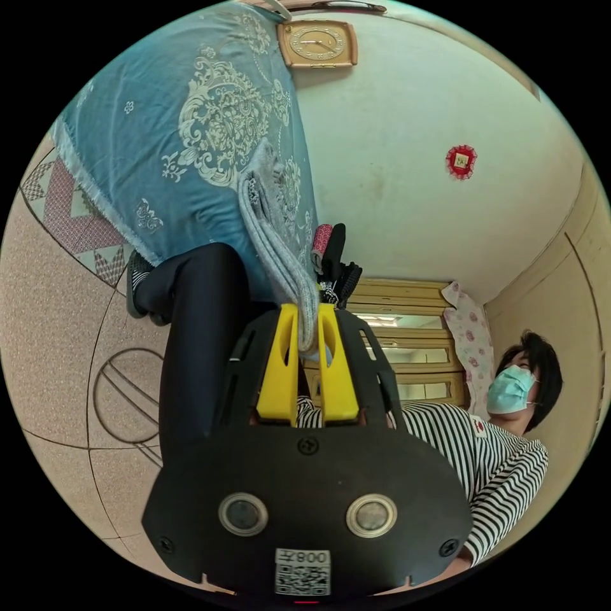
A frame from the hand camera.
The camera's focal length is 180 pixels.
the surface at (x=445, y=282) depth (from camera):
203.6 centimetres
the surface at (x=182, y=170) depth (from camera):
21.3 centimetres
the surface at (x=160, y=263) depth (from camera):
44.0 centimetres
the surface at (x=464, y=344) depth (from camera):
162.6 centimetres
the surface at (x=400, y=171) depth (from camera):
97.8 centimetres
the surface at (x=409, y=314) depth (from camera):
196.9 centimetres
